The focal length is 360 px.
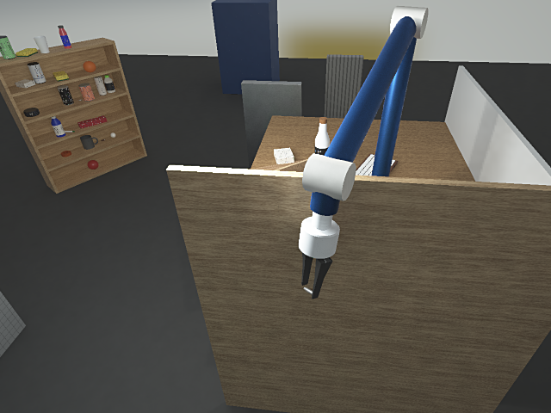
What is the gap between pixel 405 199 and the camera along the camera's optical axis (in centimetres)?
75.9

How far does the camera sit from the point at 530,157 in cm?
104.0

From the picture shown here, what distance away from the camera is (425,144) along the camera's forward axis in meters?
1.697

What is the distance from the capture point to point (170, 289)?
6.450ft

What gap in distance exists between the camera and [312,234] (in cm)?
71.6

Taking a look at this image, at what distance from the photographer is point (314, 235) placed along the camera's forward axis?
714 mm

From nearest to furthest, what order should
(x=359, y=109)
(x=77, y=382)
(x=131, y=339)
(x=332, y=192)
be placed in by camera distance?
(x=332, y=192)
(x=359, y=109)
(x=77, y=382)
(x=131, y=339)

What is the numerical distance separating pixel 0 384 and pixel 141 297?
2.089 ft

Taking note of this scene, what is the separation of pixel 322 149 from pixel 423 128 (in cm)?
70.3

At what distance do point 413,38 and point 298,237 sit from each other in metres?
0.617

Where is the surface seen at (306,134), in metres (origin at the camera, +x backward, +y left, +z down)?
(-1.827, -0.162, -0.362)

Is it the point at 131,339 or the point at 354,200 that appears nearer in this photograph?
the point at 354,200

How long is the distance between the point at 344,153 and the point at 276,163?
3.061 ft

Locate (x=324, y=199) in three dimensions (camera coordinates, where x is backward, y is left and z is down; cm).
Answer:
(-68.4, -9.3, -1.4)

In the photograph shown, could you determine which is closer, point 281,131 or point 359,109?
point 359,109

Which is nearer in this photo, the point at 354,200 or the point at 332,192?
the point at 332,192

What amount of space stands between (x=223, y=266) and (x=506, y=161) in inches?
38.89

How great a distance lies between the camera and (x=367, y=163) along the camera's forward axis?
154.9 cm

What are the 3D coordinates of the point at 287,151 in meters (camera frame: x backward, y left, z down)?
(-1.636, -0.056, -0.250)

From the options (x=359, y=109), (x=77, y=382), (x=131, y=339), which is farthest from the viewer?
(x=131, y=339)

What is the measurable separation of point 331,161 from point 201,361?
1301 millimetres

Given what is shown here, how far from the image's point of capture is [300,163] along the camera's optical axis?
1.370m

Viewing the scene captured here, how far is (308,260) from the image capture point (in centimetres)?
81.4
